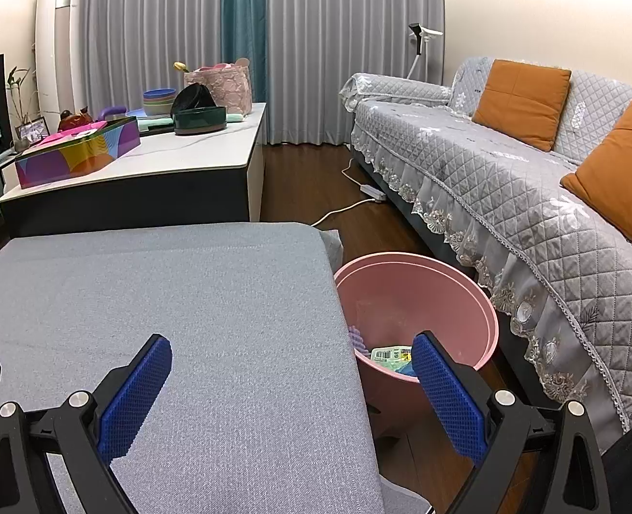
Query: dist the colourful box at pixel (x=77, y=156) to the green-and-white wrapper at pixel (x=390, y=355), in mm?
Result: 697
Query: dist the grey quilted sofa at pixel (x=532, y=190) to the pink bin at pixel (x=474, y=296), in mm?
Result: 262
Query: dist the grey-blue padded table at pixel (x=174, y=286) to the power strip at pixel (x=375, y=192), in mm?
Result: 1163
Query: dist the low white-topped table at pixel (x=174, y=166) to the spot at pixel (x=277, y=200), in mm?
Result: 901
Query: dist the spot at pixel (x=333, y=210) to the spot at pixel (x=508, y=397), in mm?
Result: 1209
